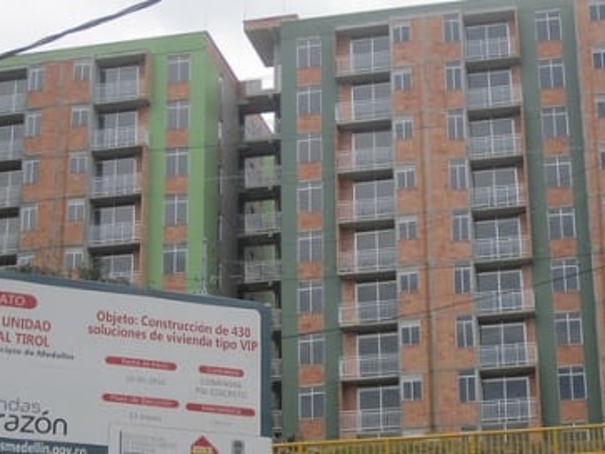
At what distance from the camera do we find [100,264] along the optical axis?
75.4m

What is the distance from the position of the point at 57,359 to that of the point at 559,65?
5648cm

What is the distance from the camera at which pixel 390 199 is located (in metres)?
75.4

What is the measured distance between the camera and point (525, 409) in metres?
70.3

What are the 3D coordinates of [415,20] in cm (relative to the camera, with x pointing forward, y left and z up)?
(7707, -616, 1119)

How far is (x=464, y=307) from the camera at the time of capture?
7228 centimetres

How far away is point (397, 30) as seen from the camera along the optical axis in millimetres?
77096

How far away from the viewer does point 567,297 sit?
7198cm

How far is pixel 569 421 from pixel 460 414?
5.30m

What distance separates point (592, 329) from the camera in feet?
233

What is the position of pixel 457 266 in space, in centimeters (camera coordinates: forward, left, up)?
(7291, -797, -202)

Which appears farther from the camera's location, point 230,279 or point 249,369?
point 230,279

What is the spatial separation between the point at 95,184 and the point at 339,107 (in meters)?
14.1

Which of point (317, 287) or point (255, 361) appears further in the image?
point (317, 287)

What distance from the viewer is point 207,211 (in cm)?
7725

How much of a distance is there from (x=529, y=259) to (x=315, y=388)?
42.0 feet

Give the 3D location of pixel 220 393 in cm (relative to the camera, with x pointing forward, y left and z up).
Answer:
(2418, 139, -282)

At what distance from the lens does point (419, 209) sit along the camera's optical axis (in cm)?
7420

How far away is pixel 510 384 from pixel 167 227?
2019cm

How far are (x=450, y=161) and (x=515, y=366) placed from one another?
11.4 meters
